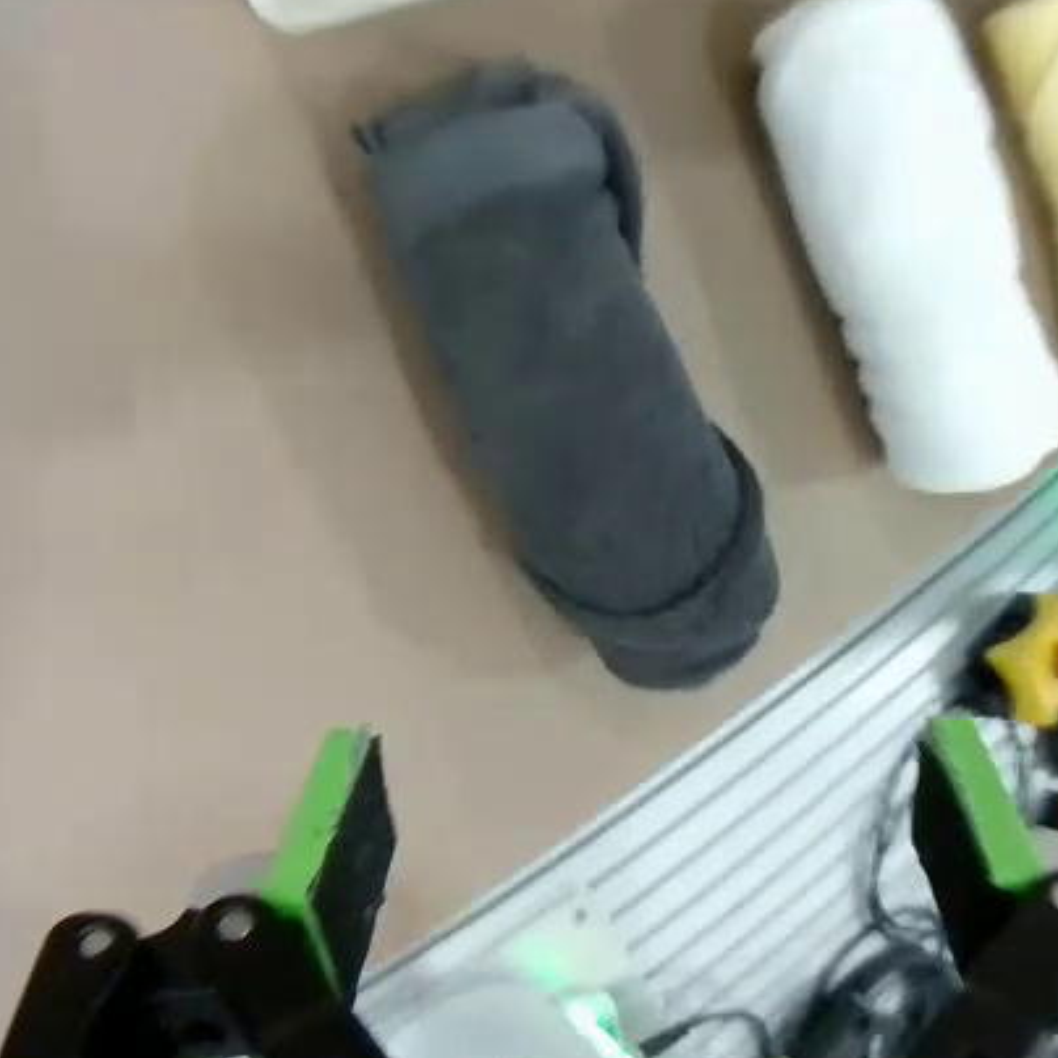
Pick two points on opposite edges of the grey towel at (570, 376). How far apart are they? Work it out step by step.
Actual size ≈ 20.6 cm
Edges: (456, 77), (689, 686)
Size in the image = √((689 − 456)² + (686 − 77)²) = 652 px
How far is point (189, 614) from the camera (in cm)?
27.3
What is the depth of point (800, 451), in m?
0.40
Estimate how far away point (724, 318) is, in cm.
37.3
